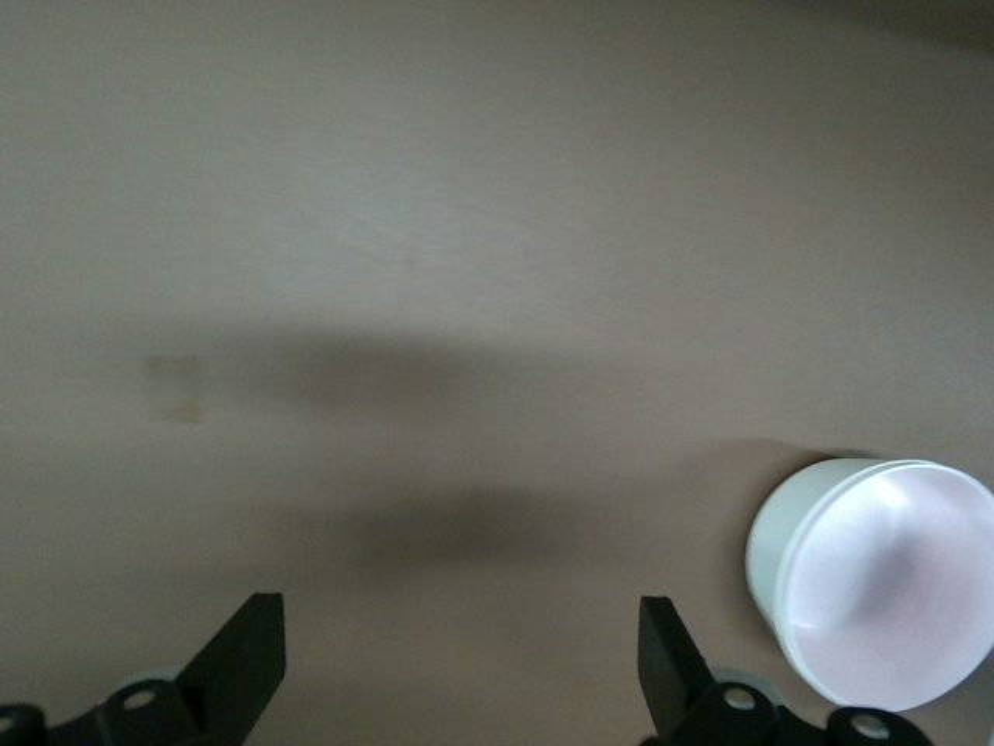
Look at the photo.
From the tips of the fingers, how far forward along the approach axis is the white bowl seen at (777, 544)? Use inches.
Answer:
4.3 inches
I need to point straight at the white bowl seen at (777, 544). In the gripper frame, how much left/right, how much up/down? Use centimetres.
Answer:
Right by 13.7 centimetres; down by 2.3 centimetres
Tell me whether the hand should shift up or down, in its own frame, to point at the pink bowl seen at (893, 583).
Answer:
Down
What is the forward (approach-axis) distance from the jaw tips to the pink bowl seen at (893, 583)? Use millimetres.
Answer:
147 millimetres
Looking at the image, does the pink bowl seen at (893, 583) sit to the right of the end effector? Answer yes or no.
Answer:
Yes
